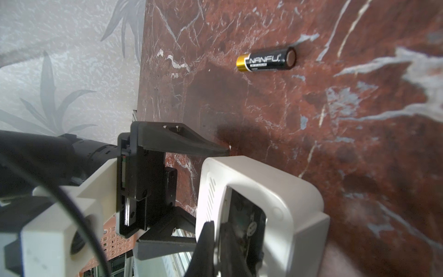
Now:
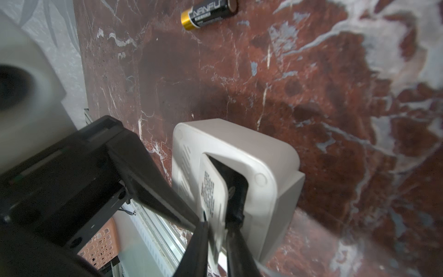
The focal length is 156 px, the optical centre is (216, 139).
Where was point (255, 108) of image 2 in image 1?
[298, 162]
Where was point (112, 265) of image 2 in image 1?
[125, 256]
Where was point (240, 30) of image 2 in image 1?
[294, 83]
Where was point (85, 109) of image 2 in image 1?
[134, 110]
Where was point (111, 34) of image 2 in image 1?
[169, 56]
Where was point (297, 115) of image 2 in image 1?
[347, 184]
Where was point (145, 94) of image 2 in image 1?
[189, 113]
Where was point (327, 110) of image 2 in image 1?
[387, 192]
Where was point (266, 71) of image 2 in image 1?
[316, 129]
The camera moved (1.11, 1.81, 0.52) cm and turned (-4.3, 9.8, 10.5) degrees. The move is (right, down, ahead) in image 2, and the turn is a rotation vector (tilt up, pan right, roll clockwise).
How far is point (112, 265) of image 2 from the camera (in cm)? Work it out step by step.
In image 1: (125, 256)
Lens distortion: small, but non-square pixels can throw off triangulation
Estimated depth ≈ 63.1 cm
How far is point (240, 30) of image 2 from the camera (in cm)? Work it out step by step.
In image 1: (294, 83)
Lens distortion: small, but non-square pixels can throw off triangulation
Estimated depth ≈ 11.1 cm
